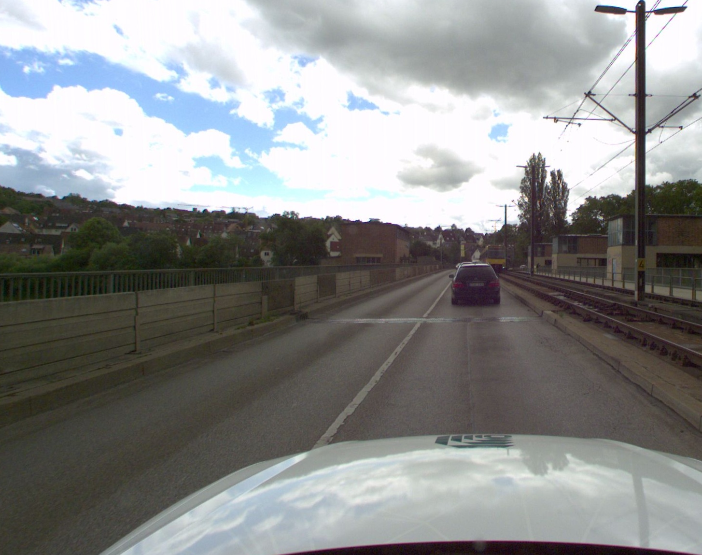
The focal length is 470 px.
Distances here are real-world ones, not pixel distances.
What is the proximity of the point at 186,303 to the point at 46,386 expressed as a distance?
335cm

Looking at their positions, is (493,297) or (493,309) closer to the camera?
(493,309)

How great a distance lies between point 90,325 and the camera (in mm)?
7190

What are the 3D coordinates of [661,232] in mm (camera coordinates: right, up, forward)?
(24386, 3425, 32263)

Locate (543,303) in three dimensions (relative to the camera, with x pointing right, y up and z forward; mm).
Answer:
(6003, -817, 13701)

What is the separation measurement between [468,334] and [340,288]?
9.93 m

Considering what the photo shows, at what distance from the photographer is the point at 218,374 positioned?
276 inches

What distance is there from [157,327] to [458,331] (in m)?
5.53

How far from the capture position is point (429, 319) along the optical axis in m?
12.2

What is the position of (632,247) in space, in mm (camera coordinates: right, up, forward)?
(22381, 2281, 33278)

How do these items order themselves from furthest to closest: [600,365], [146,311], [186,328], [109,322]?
[186,328]
[146,311]
[109,322]
[600,365]

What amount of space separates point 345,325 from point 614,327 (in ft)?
20.0

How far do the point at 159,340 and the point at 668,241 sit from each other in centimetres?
3724

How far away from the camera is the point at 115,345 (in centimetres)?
761

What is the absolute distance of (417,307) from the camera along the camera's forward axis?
612 inches

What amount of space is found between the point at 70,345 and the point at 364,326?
18.7 ft

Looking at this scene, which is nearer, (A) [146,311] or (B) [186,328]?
(A) [146,311]

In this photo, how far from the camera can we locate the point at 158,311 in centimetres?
854

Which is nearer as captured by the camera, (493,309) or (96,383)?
(96,383)

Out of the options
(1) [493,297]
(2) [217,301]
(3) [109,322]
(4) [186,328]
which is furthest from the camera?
(1) [493,297]

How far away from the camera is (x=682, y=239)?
32.2 metres

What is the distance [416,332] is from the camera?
990cm

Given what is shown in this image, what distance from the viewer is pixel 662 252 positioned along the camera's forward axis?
106 ft
